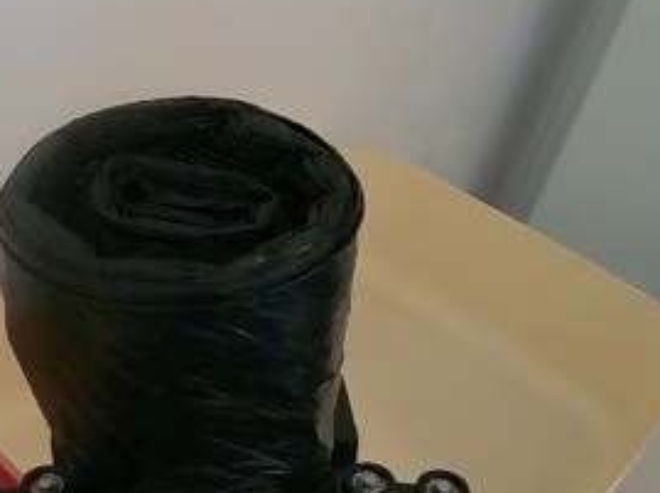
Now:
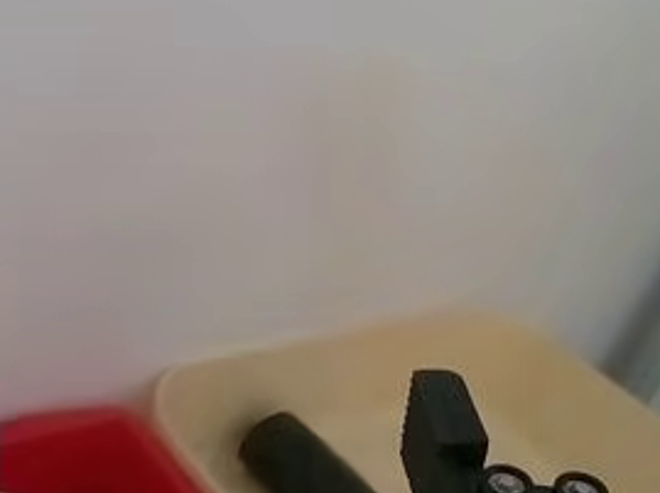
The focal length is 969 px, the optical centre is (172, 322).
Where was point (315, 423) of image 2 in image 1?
hidden
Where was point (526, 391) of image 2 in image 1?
[396, 229]
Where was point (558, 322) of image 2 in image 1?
[423, 140]
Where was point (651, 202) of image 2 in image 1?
out of view
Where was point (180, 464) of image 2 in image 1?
out of view
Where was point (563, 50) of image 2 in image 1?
out of view
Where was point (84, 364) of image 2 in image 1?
out of view
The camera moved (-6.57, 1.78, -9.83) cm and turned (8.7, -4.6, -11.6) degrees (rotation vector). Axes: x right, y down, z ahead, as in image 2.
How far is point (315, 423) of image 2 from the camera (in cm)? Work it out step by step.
In image 1: hidden, so can't triangulate
Estimated depth ≈ 64.8 cm
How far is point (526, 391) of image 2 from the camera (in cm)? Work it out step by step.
In image 1: (396, 229)
Lens distortion: small
Without the rotation = (396, 229) rotated by (-8.7, 4.6, 11.6) degrees = (479, 431)
Shift in x = 479 − 526 = -47 px
Pixels from centre = 479 − 172 = 307 px
Depth = (focal length × move right − pixels from centre × move ahead) / shift = (969 × (-6.57) − 307 × (-9.83)) / (-47) = (-6366.33 − (-3017.81)) / (-47) = -3348.52 / (-47) = 71.2 cm
